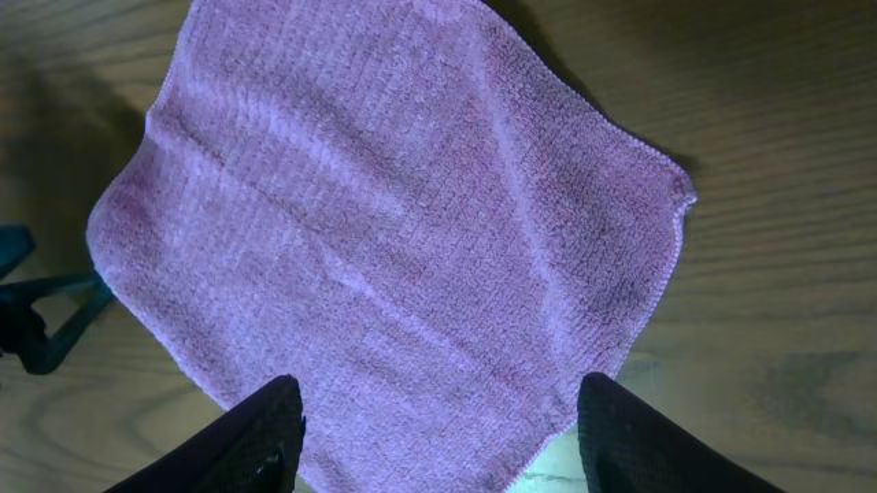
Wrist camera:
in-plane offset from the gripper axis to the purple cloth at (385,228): 2.8 centimeters left, 2.2 centimeters down
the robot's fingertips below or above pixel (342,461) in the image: above
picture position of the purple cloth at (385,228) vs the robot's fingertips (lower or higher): higher
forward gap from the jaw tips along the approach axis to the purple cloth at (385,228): 15.3 centimeters
